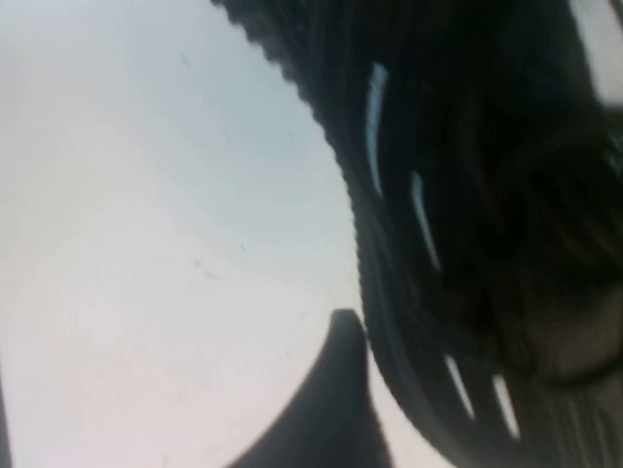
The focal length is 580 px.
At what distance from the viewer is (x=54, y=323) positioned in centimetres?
36.8

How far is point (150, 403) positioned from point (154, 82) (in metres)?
0.213

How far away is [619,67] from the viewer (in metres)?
0.425

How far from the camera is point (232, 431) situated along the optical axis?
362mm

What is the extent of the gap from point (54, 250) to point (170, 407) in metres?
0.125

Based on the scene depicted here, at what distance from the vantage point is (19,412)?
355mm

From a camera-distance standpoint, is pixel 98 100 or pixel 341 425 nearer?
pixel 341 425

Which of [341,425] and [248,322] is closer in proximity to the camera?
[341,425]

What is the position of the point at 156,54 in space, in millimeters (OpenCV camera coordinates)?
(-102, -129, 409)

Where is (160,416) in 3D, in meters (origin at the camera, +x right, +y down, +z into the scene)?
(-0.088, 0.108, 0.361)

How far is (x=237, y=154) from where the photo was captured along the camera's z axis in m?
0.399

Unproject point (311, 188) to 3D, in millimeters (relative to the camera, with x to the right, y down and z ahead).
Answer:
(5, -36, 399)

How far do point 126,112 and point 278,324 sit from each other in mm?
177

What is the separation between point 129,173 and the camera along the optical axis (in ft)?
1.283

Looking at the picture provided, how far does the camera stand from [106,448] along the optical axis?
35.4cm

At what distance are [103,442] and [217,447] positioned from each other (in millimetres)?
68

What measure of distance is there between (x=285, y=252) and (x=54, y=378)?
16.2cm

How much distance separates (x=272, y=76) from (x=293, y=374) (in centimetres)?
20.5

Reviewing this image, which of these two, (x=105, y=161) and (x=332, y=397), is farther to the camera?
(x=105, y=161)

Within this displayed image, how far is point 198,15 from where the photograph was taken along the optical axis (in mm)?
418

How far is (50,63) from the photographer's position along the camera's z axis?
1.317 ft
